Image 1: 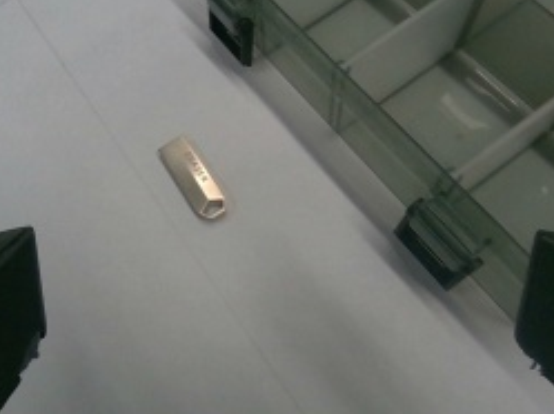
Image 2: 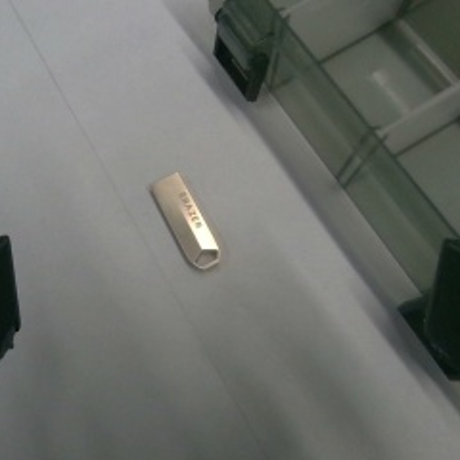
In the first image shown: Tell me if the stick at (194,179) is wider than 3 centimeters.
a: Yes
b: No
b

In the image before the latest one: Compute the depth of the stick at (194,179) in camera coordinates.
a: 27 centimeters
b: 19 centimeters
b

